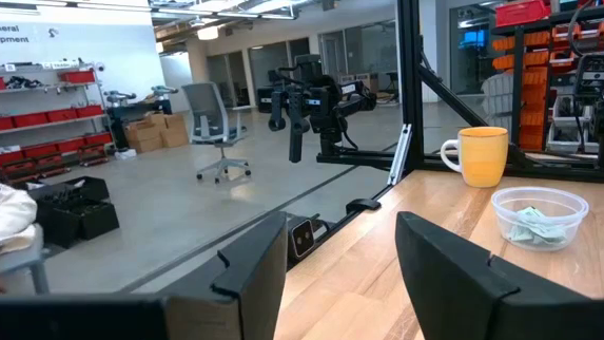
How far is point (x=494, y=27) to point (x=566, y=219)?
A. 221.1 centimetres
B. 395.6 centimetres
A
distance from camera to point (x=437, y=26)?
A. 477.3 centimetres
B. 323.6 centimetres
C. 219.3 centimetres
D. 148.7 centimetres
A
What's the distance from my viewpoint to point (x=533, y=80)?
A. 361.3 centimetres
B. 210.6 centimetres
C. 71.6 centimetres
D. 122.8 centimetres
B
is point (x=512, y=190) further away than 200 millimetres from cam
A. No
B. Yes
B
